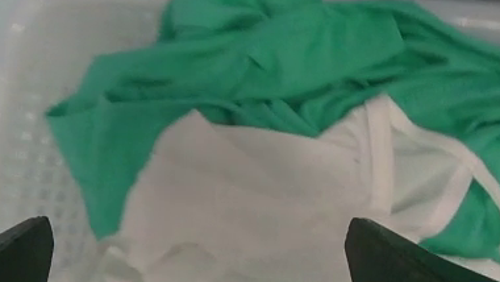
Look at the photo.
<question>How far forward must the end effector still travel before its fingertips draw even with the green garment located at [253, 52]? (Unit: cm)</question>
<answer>7.8 centimeters</answer>
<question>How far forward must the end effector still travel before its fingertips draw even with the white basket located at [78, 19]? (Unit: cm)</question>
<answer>14.5 centimeters</answer>
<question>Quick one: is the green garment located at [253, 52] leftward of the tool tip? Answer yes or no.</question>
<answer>No</answer>
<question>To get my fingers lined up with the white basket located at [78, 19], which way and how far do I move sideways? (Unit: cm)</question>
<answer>Left by 6.2 centimeters</answer>
